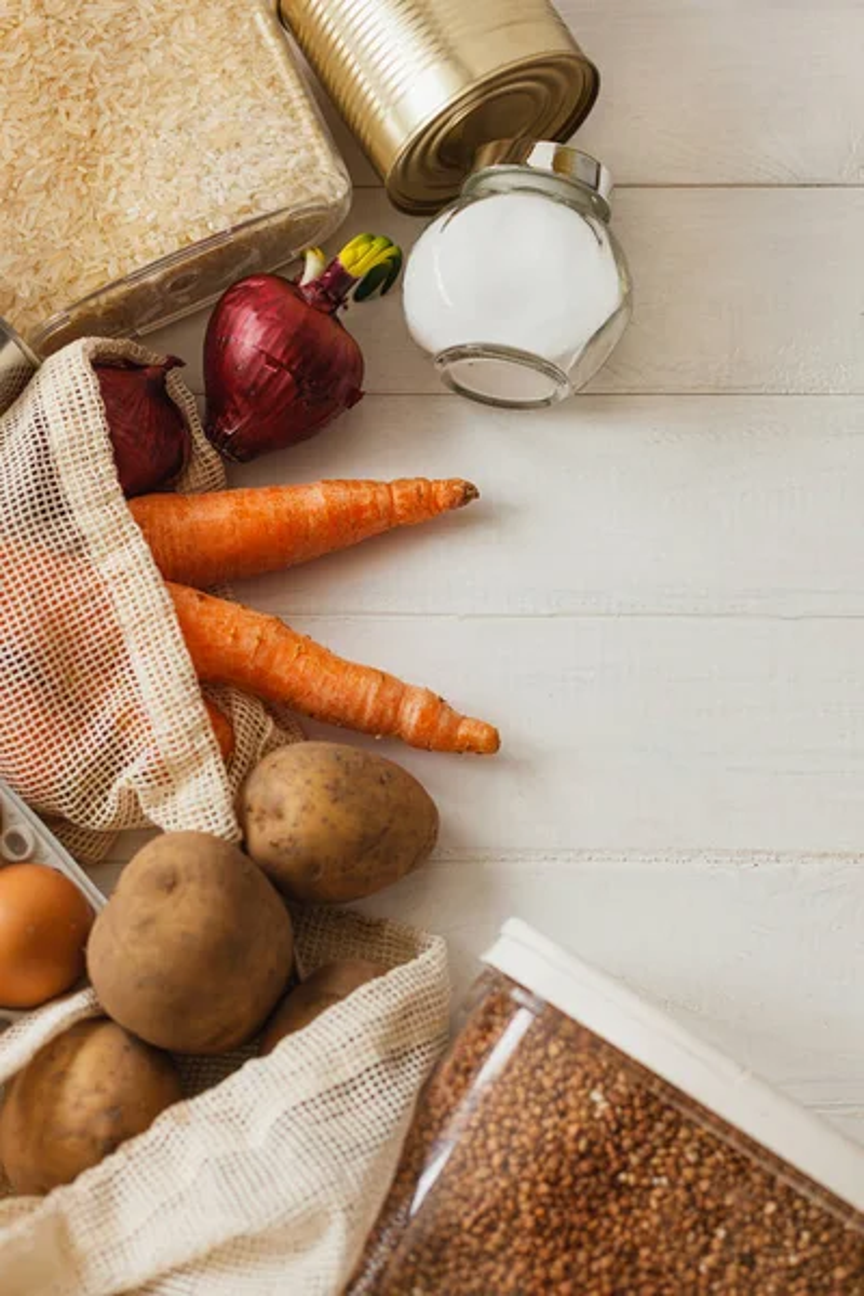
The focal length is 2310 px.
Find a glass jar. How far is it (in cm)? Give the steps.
Location: (521, 277)
Opposite edges: (493, 402), (551, 143)
Span in pixels = √((551 - 493)² + (402 - 143)²) = 265 px
True span ≈ 9.8 cm
Depth = focal length · true span / span in pixels = 2310 · 9.8 / 265 = 85.4 cm
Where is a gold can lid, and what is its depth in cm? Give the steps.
Location: (491, 124)
Opposite edges: (387, 191), (592, 63)
Span in pixels = √((592 - 387)² + (191 - 63)²) = 242 px
True span ≈ 9.2 cm
Depth = focal length · true span / span in pixels = 2310 · 9.2 / 242 = 87.8 cm
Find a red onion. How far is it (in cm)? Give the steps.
Location: (290, 351)
Opposite edges: (217, 448), (372, 236)
Span in pixels = √((372 - 217)² + (448 - 236)²) = 263 px
True span ≈ 9.7 cm
Depth = focal length · true span / span in pixels = 2310 · 9.7 / 263 = 85.2 cm
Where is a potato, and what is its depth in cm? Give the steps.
Location: (191, 945)
Opposite edges: (186, 1050), (197, 832)
Span in pixels = √((197 - 186)² + (1050 - 832)²) = 218 px
True span ≈ 7.2 cm
Depth = focal length · true span / span in pixels = 2310 · 7.2 / 218 = 76.3 cm
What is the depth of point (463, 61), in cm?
84.5
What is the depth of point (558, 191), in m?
0.857
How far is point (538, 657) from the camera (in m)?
0.874
